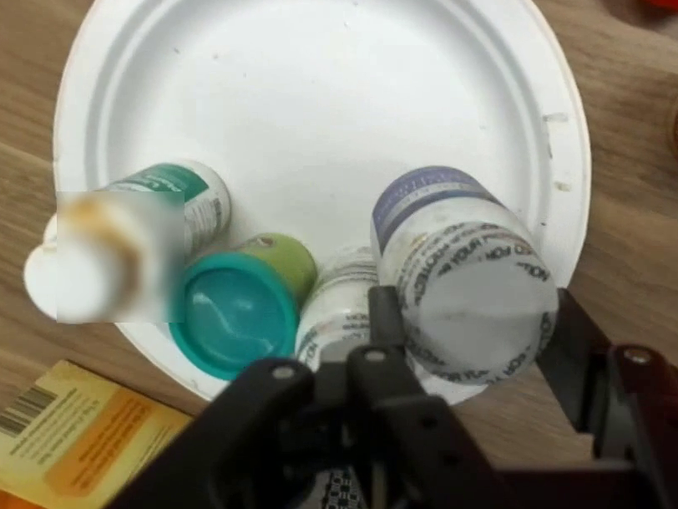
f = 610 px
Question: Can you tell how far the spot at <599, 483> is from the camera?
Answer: Its depth is about 0.092 m.

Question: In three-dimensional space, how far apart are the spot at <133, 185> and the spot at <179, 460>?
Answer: About 0.146 m.

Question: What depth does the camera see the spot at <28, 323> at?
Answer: That's 0.314 m.

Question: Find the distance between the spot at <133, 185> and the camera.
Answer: Around 0.221 m.

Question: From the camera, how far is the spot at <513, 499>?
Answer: I'd say 0.079 m.

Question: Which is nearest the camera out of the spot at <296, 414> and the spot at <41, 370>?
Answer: The spot at <296, 414> is closer.

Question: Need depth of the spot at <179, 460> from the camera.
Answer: I'd estimate 0.095 m.

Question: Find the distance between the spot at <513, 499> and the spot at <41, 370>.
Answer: approx 0.303 m

